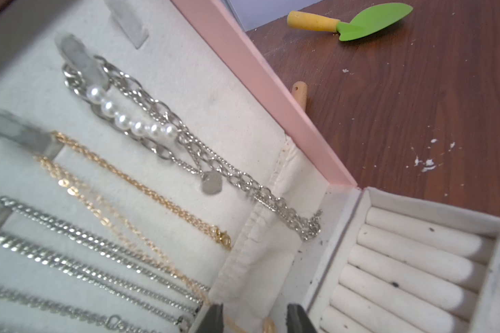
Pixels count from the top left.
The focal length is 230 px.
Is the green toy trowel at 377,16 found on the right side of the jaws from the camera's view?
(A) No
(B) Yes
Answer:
B
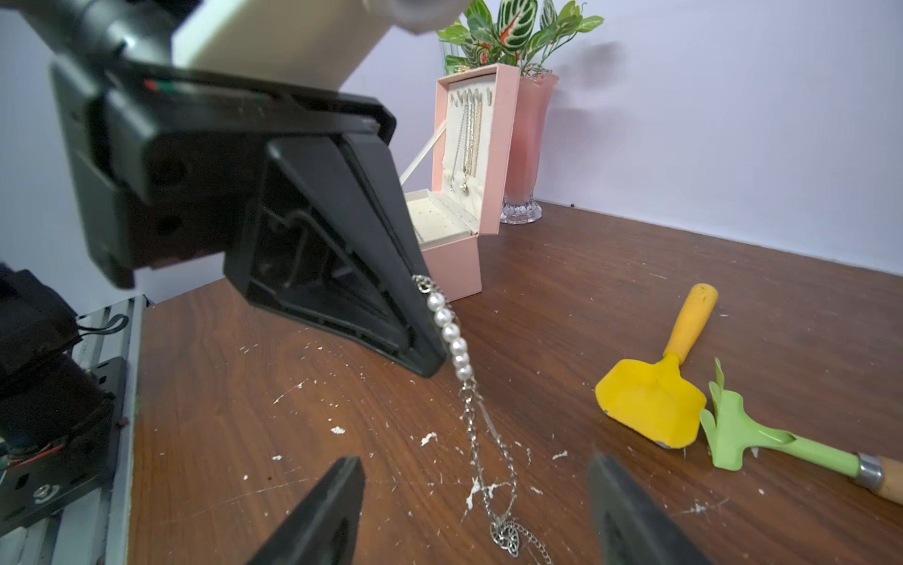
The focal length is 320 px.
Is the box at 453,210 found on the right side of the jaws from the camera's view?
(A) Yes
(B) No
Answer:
B
